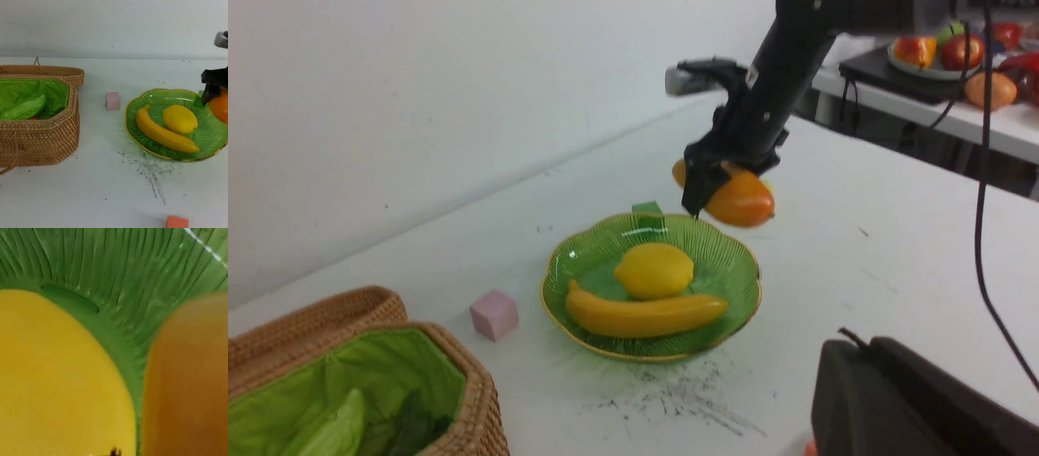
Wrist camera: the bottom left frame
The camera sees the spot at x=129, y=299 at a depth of 0.224 m.
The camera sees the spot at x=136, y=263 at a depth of 0.222 m.
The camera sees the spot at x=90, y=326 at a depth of 0.222 m.
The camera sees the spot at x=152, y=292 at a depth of 0.222 m.
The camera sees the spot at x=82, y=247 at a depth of 0.227 m.
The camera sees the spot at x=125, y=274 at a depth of 0.224 m.
